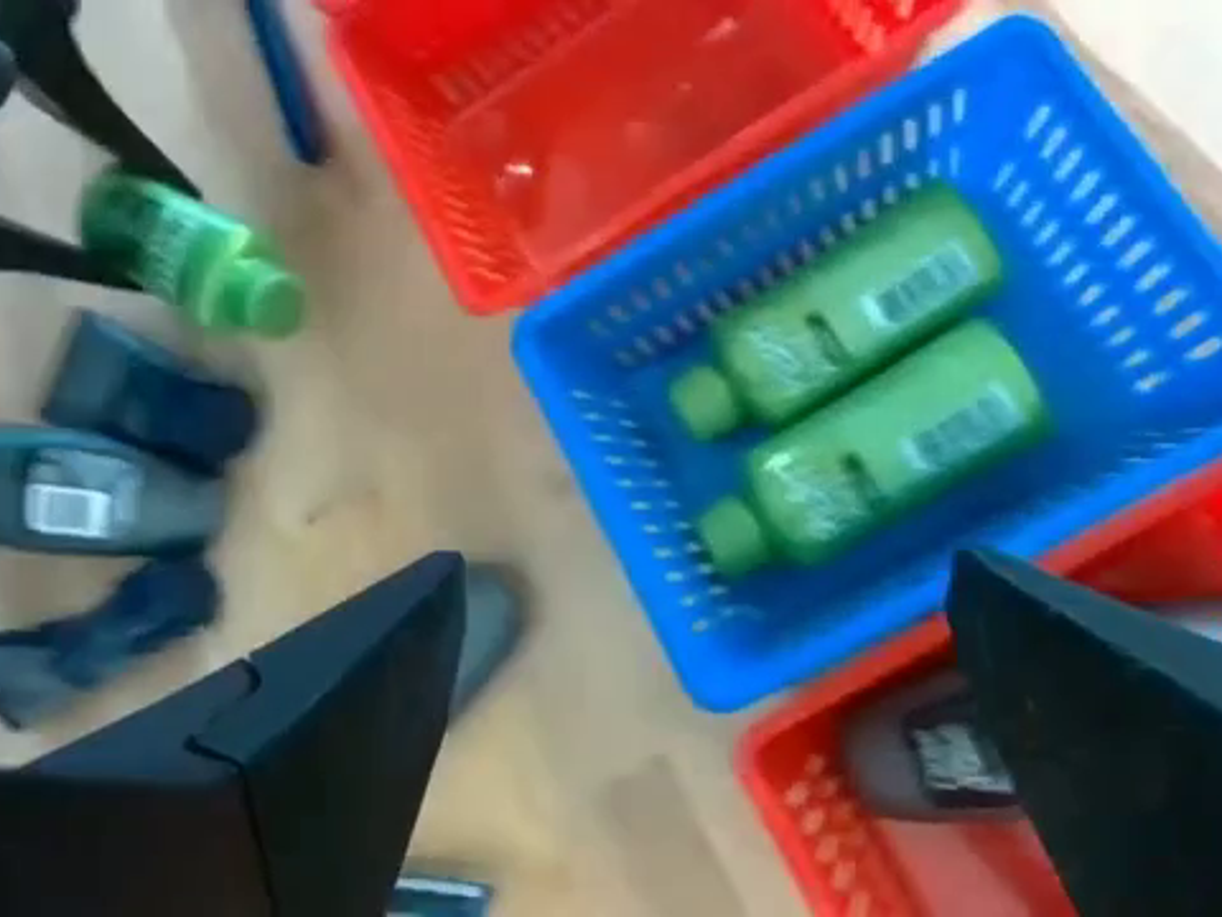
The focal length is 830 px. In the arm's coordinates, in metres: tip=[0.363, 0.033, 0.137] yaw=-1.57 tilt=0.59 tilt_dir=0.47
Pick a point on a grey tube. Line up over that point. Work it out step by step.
Grey tube: pixel (966, 752)
Where the gripper would land: (826, 593)
Error right in the picture ≈ 0.034 m
Error up in the picture ≈ -0.039 m
Picture right, in the arm's axes = (cos(yaw), sin(yaw)) = (cos(-1.57), sin(-1.57)) = (0.001, -1.000)
Picture up, in the arm's axes = (-sin(yaw), cos(yaw)) = (1.000, 0.001)
Move = error right × picture right + error up × picture up = 0.034 × (0.001, -1.000) + (-0.039) × (1.000, 0.001) = (-0.039, -0.034) m
Target = tip + move = (0.363, 0.033) + (-0.039, -0.034) = (0.324, -0.001) m
Length of the move = √((-0.039)² + (-0.034)²) = 0.052 m
Lined up before moving (within 0.02 m)? 0.052 ≥ 0.02, so no
